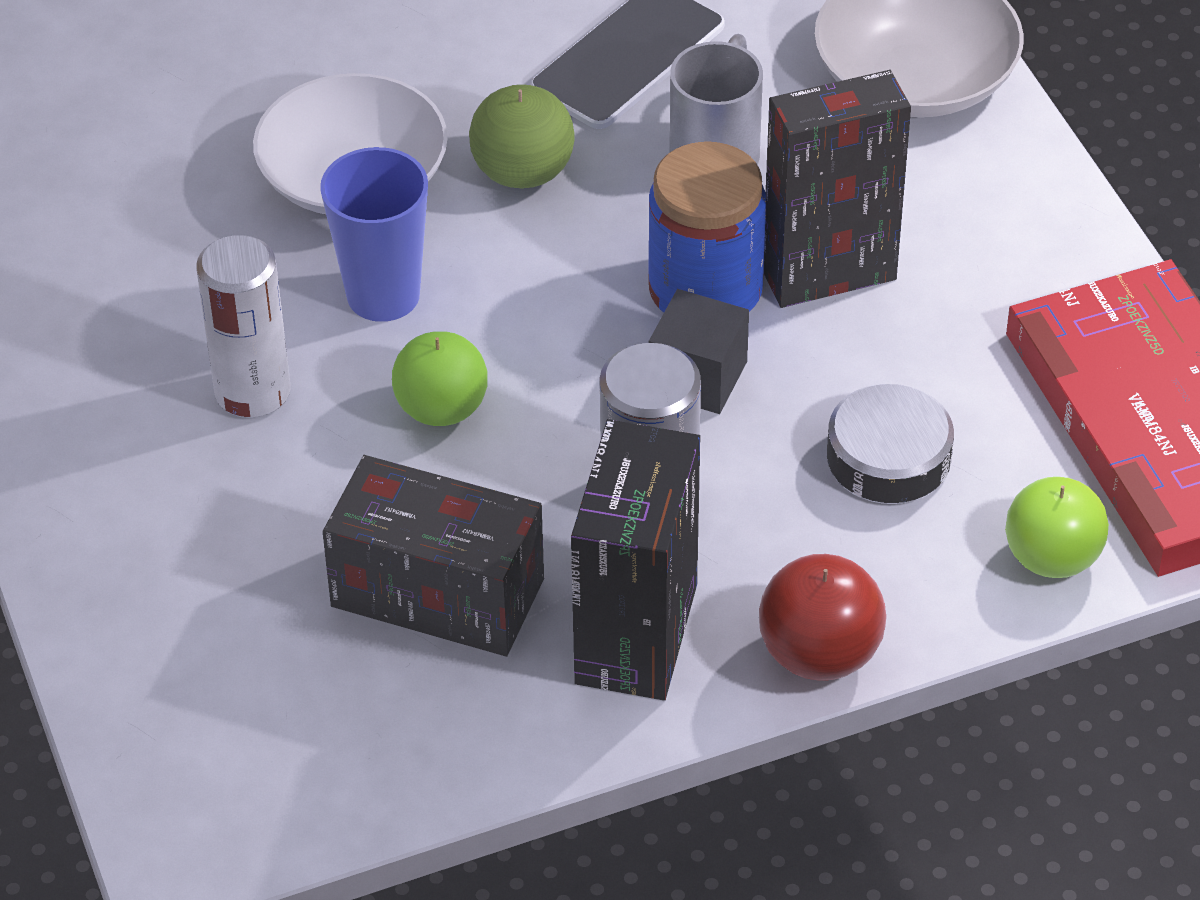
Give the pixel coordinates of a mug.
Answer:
[717,96]

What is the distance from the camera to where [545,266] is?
2.414 meters

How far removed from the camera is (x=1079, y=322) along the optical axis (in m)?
2.332

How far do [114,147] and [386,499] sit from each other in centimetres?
47.6

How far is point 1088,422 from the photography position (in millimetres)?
2271

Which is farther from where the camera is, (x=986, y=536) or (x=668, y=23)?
(x=668, y=23)

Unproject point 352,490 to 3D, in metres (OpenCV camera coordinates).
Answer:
(-0.161, 0.026, 2.173)

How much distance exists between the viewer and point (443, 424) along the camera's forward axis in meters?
2.295

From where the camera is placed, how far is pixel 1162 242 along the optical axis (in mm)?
3331

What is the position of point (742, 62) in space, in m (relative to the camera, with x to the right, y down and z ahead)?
(0.104, -0.284, 2.450)

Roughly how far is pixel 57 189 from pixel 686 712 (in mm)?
662

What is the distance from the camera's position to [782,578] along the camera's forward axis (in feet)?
7.017

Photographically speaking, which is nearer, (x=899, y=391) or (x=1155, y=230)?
(x=899, y=391)

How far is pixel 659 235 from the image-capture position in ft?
7.618

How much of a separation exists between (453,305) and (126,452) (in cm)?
26.0

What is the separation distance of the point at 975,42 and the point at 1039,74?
3.158 feet

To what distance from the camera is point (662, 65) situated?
254.0 centimetres

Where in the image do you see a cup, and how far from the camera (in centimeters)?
[377, 229], 229.5 centimeters
